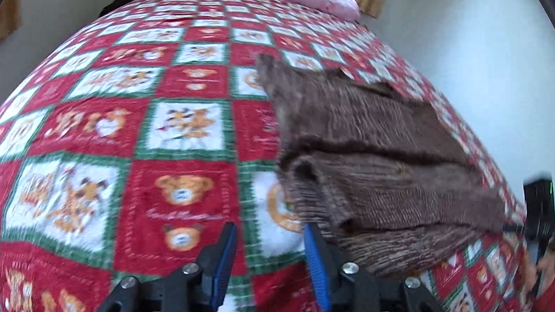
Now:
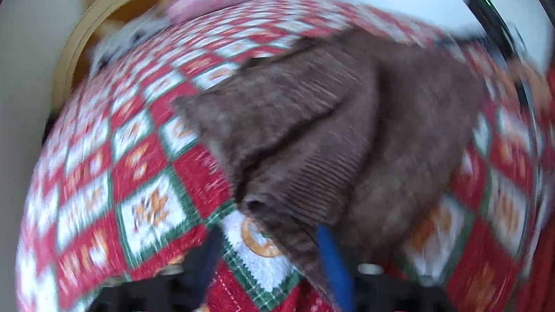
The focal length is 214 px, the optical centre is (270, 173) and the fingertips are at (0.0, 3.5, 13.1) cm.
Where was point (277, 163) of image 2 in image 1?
[327, 159]
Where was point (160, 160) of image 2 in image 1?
[221, 90]
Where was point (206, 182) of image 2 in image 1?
[257, 134]
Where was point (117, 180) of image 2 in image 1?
[168, 79]
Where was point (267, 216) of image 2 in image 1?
[307, 192]
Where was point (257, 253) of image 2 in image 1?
[274, 218]
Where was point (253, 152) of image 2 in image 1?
[314, 138]
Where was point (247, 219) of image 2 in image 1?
[278, 185]
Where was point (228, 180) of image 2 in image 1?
[281, 144]
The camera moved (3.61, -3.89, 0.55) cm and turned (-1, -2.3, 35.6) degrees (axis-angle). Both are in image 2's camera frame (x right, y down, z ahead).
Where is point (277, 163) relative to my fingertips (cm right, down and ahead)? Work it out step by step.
In image 1: (327, 159)
Lens distortion: small
Without the rotation = (327, 159) rotated by (1, 2.3, -35.6) degrees = (316, 122)
Shift in y = 122 - 163 = -41 px
Pixels from centre = 122 - 173 = -51 px
Depth = (focal length * move down - pixels from centre * move ahead) / shift = (214 * (-3.89) - (-51) * 0.55) / (-41) = (-832.46 - (-28.05)) / (-41) = -804.41 / (-41) = 19.6 cm
Right of the camera = (x - centre x) * depth / focal length = (277 - 270) * 19.6 / 214 = 0.6 cm
Down from the camera = (y - centre y) * depth / focal length = (163 - 173) * 19.6 / 214 = -0.9 cm
Offset = (right, down, depth) - fingertips = (0.6, -0.9, 19.6) - (0.0, 3.5, 13.1) = (0.6, -4.4, 6.5) cm
Between the fingers? no
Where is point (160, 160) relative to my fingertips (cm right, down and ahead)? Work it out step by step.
In image 1: (221, 90)
Lens distortion: small
Without the rotation = (221, 90) rotated by (1, 2.3, -35.6) degrees = (189, 128)
Shift in y = 128 - 160 = -32 px
Pixels from centre = 128 - 173 = -45 px
Depth = (focal length * move down - pixels from centre * move ahead) / shift = (214 * (-3.89) - (-45) * 0.55) / (-32) = (-832.46 - (-24.75)) / (-32) = -807.71 / (-32) = 25.2 cm
Right of the camera: about -14.2 cm
Down from the camera: about -1.7 cm
Offset = (right, down, depth) - fingertips = (-14.2, -1.7, 25.2) - (0.0, 3.5, 13.1) = (-14.2, -5.2, 12.1) cm
Between the fingers? no
